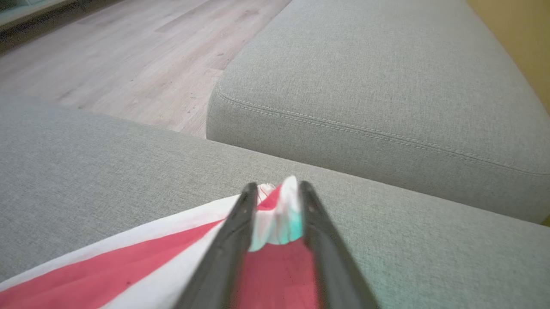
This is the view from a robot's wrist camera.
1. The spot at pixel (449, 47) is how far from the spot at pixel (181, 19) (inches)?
64
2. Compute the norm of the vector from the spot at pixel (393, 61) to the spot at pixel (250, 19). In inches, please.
56
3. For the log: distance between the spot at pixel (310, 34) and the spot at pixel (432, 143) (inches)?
11
